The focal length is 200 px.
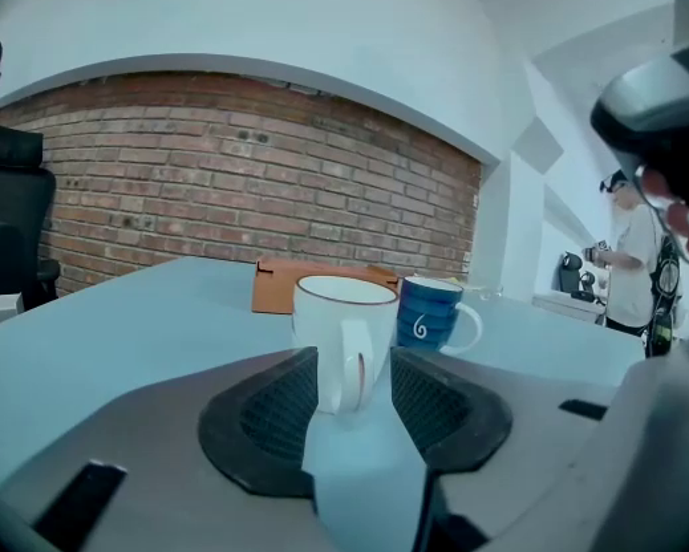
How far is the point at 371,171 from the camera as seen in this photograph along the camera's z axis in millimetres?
708

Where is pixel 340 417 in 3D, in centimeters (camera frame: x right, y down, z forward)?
(-0.4, 10.9, 13.9)

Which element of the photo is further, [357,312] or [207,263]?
[207,263]

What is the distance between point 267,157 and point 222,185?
0.590ft

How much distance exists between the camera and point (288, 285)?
0.296m

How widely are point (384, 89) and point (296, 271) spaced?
708 millimetres

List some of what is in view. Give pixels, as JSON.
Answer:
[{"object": "white cup", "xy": [343, 328]}]

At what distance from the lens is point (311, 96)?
1.897 feet

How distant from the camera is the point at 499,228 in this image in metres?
0.785

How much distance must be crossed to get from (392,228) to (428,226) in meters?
0.187

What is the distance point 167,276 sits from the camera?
1.149ft

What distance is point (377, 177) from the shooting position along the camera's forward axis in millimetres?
719

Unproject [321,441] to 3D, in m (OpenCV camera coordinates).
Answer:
(-0.016, 0.110, 0.115)

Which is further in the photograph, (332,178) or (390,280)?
(332,178)

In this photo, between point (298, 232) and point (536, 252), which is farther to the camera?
point (536, 252)

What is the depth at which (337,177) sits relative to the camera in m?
0.677

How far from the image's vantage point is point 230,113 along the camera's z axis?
51.9cm

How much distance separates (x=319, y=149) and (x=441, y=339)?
70.8 centimetres
